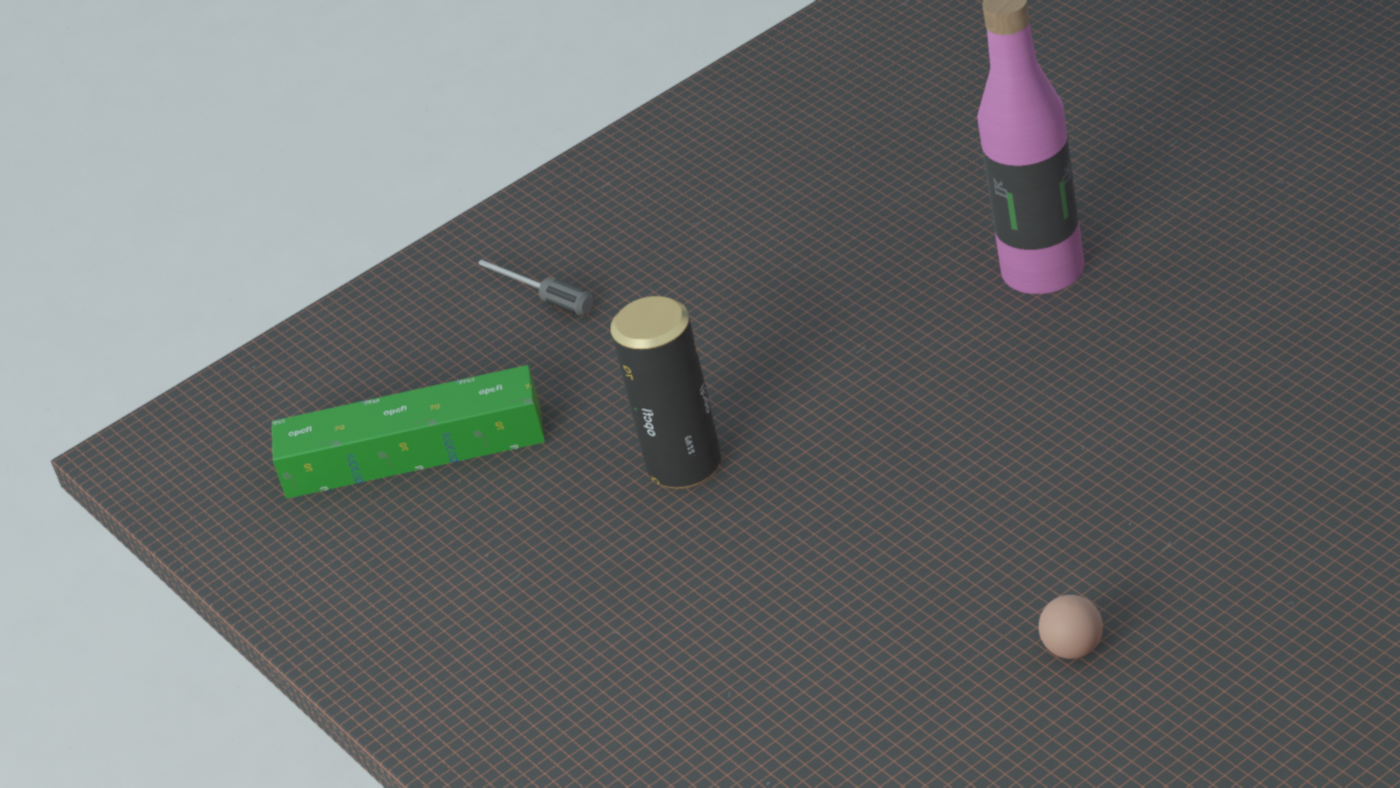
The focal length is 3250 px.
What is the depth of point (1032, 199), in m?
2.272
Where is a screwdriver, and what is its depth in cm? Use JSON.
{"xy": [554, 291], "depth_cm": 240.1}
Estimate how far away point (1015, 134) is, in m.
2.238
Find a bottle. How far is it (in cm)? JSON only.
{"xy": [1027, 160], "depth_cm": 225.0}
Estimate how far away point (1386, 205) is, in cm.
233.1
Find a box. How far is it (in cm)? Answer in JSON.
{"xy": [407, 431], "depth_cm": 227.7}
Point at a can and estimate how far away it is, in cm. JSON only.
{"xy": [666, 392], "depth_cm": 217.5}
